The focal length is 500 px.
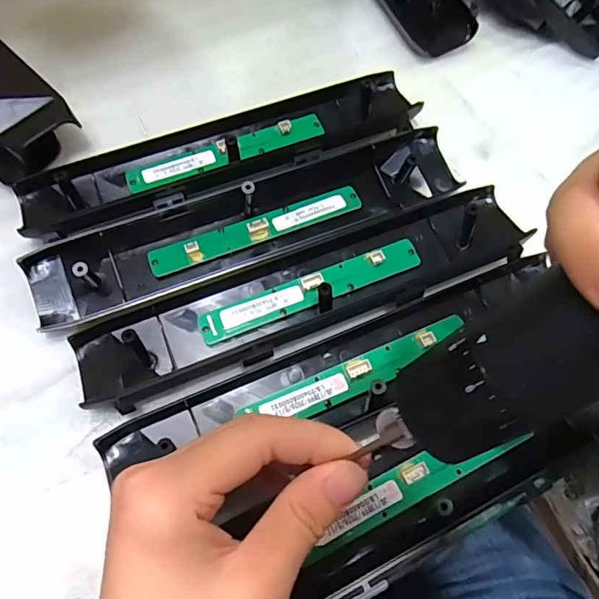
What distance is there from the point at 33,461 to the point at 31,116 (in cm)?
21.6

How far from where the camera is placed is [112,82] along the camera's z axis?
38.0 cm

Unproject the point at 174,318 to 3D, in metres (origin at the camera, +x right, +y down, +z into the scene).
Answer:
(-0.073, 0.011, 0.290)

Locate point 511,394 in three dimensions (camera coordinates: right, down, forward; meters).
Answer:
(0.054, 0.024, 0.127)

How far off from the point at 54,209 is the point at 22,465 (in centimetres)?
15.8

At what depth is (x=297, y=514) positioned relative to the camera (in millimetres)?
171

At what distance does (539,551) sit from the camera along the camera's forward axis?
17.80 inches

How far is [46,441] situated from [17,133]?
197mm

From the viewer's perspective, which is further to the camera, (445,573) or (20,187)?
(445,573)

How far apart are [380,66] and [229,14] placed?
0.14 metres

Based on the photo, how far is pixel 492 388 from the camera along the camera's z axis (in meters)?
0.13

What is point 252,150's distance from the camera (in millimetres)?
343

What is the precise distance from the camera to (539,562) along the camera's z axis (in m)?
0.43

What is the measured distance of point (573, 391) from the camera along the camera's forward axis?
0.12 metres

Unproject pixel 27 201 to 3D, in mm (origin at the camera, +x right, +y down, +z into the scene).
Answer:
(-177, -64, 323)

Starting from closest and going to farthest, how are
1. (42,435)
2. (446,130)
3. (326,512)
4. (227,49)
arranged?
(326,512) < (42,435) < (446,130) < (227,49)

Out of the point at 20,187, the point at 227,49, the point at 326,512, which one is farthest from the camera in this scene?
the point at 227,49

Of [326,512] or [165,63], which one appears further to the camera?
[165,63]

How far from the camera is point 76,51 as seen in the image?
0.39m

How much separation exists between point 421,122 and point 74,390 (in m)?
0.29

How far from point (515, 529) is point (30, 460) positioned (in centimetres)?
41.7

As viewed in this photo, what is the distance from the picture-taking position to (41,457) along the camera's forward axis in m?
0.26

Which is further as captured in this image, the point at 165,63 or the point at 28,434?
the point at 165,63
